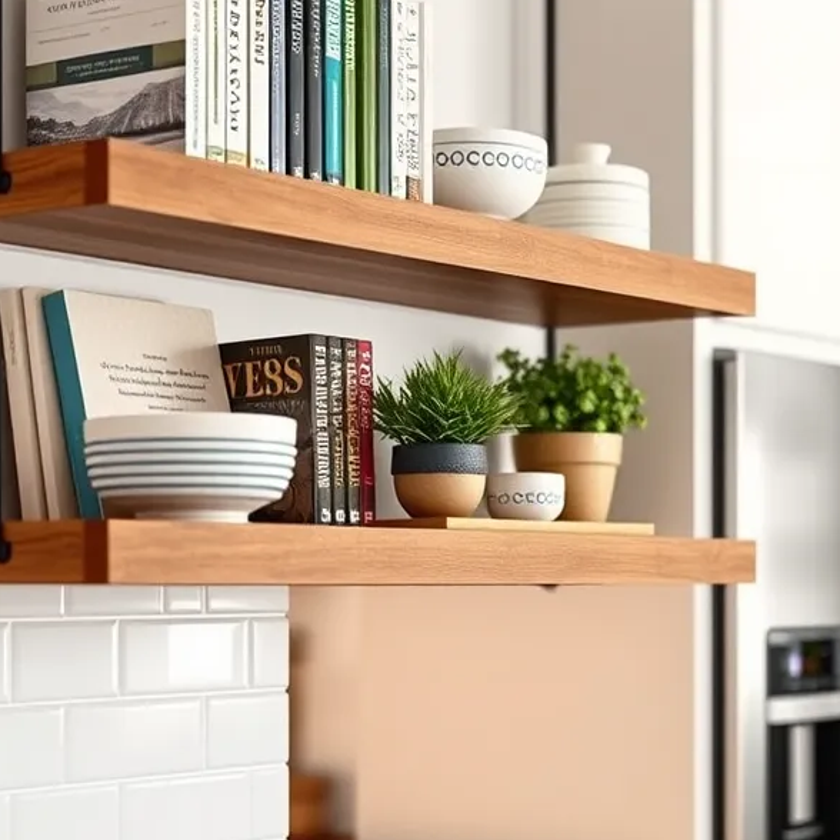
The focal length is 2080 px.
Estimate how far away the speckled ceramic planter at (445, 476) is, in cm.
238.1
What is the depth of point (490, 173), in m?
2.43
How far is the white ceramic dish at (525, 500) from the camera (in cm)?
250.0
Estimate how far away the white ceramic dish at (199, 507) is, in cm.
198.7
